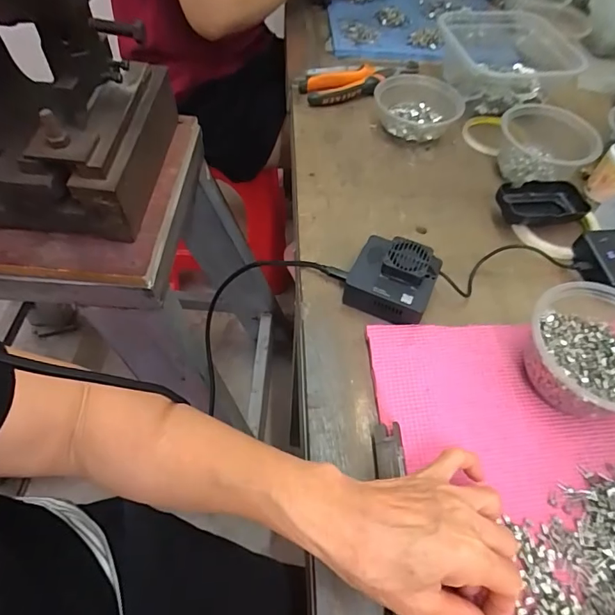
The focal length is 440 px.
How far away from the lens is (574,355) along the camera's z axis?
377 millimetres

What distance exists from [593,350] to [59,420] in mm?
421

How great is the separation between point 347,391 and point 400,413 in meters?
0.048

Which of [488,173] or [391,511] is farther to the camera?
[488,173]

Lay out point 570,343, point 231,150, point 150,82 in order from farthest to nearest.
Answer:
point 231,150 > point 150,82 > point 570,343

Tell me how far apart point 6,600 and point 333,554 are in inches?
7.41

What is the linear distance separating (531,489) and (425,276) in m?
0.195

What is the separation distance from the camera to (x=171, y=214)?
0.555 metres

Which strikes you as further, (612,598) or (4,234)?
(4,234)

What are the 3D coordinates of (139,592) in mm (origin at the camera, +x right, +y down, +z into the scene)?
(-166, 281, 440)

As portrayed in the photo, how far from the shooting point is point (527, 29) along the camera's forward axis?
2.143 ft

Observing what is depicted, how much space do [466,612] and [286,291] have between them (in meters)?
1.024

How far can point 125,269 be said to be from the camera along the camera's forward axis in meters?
0.491

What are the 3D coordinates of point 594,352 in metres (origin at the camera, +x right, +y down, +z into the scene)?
(0.251, 0.039, 0.378)

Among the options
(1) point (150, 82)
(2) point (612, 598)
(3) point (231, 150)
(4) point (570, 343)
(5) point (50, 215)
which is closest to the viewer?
(2) point (612, 598)

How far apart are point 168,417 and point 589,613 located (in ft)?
1.007

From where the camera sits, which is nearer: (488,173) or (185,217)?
(488,173)

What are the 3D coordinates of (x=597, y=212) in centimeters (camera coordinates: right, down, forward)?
(35.1, -11.5, 52.7)

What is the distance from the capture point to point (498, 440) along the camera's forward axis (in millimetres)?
351

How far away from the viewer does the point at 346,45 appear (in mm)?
698

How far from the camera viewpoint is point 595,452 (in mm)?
349

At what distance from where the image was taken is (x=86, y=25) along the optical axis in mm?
424

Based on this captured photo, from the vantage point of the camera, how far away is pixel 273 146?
82.8 cm
